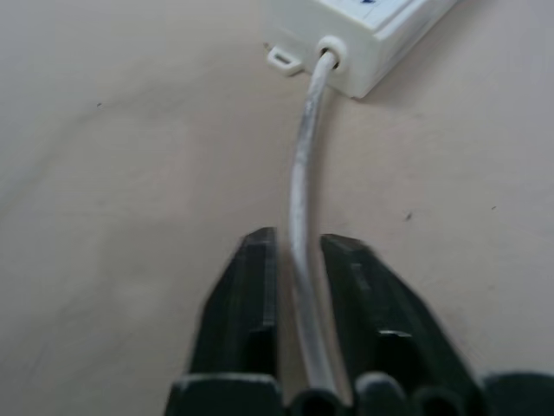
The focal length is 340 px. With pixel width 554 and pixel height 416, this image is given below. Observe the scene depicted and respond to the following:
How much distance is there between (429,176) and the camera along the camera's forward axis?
13.8 cm

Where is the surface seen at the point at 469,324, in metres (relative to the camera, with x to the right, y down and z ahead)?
(0.065, 0.039, 0.112)

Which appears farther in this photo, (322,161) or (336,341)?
(322,161)

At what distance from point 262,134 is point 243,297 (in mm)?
85

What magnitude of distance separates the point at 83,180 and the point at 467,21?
20.8cm

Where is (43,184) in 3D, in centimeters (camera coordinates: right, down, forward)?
(-8.3, -0.9, 12.3)

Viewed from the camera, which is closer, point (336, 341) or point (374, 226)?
point (336, 341)

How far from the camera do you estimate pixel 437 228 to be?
12.8cm

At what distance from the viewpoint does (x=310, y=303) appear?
0.307 feet

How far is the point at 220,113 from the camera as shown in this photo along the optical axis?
0.471 feet

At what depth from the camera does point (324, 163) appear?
0.14 metres

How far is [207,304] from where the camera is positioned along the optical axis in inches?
2.78

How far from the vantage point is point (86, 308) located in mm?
105

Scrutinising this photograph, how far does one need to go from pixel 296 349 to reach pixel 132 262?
0.197ft

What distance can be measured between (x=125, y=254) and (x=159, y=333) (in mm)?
29

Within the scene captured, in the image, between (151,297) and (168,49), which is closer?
(151,297)

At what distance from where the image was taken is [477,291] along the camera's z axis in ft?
0.39

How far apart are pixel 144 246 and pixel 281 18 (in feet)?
0.34

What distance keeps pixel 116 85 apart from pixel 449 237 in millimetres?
150

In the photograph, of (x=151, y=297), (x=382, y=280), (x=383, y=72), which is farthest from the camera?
(x=383, y=72)

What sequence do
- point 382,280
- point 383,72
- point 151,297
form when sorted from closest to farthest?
point 382,280
point 151,297
point 383,72

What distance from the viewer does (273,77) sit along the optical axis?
155 millimetres

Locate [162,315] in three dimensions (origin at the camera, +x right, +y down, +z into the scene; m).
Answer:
(-0.034, 0.033, 0.105)
